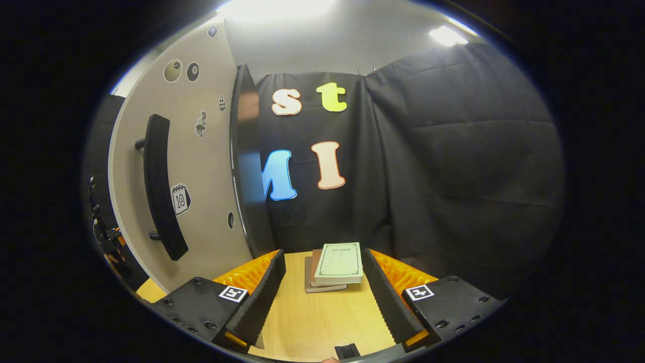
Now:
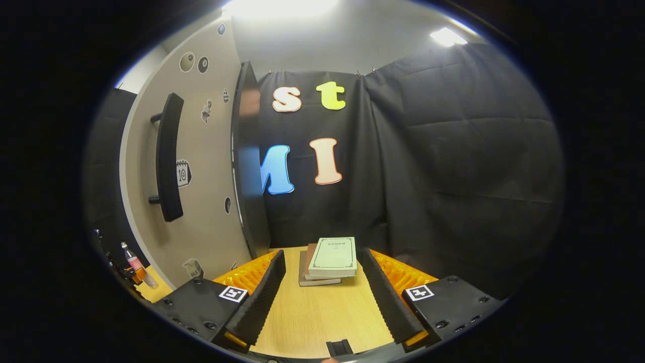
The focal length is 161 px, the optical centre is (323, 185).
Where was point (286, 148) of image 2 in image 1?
[287, 153]
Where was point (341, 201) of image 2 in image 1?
[345, 206]
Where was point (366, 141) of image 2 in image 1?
[368, 144]
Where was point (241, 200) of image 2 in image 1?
[243, 209]
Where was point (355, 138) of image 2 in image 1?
[357, 141]
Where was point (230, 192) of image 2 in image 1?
[232, 205]
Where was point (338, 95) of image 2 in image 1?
[339, 96]
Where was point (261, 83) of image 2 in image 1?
[259, 86]
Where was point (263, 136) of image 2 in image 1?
[263, 141]
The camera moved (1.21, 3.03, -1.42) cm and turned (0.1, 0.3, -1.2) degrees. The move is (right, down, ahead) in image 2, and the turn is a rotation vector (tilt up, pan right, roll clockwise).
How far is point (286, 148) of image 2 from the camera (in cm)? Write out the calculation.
Same point in image 1: (287, 153)
Lens distortion: too large to triangulate
Depth: about 82.7 cm
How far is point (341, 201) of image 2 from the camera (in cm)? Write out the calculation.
Same point in image 1: (345, 206)
Lens distortion: small
With the camera's turn undone = (345, 206) rotated by (-0.1, -0.3, 1.2) degrees = (344, 207)
Disparity in y = 207 - 201 = 6 px, too small to triangulate
Depth: about 91.2 cm
